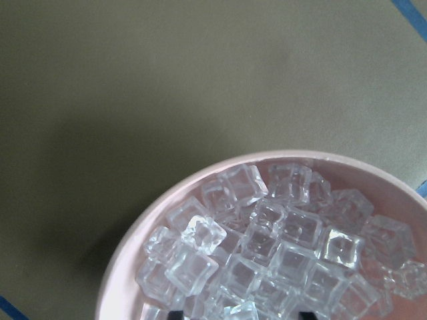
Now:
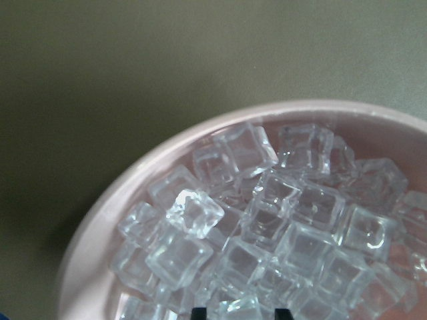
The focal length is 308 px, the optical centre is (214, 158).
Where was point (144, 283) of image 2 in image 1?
[163, 293]
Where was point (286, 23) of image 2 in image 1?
[274, 81]
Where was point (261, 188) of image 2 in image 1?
[256, 214]
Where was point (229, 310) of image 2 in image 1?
[231, 313]
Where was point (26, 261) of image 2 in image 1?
[60, 280]
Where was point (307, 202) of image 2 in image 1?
[293, 225]
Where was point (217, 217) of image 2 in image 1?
[221, 237]
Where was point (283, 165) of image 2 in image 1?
[273, 195]
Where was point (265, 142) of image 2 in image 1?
[257, 177]
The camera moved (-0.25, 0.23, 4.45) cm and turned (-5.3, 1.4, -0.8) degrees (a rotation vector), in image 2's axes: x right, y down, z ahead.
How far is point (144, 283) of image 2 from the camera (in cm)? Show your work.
In image 1: (163, 293)
Lens distortion: small
Corrected for the turn = (163, 293) rotated by (5.3, -1.4, 0.8) degrees = (156, 260)
Parallax in y = 260 - 283 = -23 px
Pixels from centre = 260 - 158 = 102 px
Depth = (focal length * move down - pixels from centre * move ahead) / parallax = (308 * 0.23 - 102 * 4.45) / (-23) = (70.84 - 453.9) / (-23) = -383.06 / (-23) = 16.7 cm
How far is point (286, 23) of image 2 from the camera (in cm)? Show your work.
In image 1: (274, 81)
Lens distortion: small
Corrected for the turn = (274, 81) rotated by (5.3, -1.4, 0.8) degrees = (269, 51)
Parallax in y = 51 - 23 = 28 px
Pixels from centre = 51 - 158 = -107 px
Depth = (focal length * move down - pixels from centre * move ahead) / parallax = (308 * 0.23 - (-107) * 4.45) / 28 = (70.84 - (-476.15)) / 28 = 546.99 / 28 = 19.5 cm
